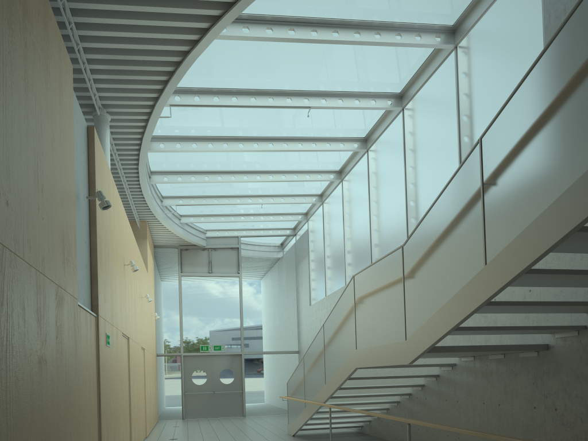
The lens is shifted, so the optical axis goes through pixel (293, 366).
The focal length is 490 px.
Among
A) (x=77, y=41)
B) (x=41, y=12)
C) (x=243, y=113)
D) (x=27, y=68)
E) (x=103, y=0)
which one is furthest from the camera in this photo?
(x=243, y=113)

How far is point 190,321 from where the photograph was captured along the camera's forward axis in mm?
16015

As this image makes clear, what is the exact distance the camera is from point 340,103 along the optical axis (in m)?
8.59

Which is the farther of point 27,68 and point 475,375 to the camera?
point 475,375

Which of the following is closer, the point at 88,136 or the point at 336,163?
the point at 88,136

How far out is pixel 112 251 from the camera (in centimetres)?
647

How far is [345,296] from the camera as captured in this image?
22.8 ft

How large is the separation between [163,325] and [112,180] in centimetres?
942

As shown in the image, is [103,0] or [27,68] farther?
[103,0]

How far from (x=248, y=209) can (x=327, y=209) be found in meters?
2.57

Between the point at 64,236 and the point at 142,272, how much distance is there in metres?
7.41

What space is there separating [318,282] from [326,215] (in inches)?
74.9

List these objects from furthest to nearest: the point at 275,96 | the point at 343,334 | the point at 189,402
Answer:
the point at 189,402
the point at 275,96
the point at 343,334

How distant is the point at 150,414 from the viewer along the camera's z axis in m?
12.5

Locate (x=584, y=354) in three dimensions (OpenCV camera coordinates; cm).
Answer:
(283, -12, 476)

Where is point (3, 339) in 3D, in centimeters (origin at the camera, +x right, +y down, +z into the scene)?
(-148, -14, 248)

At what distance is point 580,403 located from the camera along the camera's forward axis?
4.82m

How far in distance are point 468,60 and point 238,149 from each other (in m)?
4.57

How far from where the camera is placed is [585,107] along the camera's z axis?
277cm

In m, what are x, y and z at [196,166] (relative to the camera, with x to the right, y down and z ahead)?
(-2.16, -4.42, 10.81)

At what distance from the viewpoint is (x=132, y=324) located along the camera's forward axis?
875 cm

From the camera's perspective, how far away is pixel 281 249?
1674 centimetres

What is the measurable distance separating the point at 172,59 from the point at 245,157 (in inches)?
178
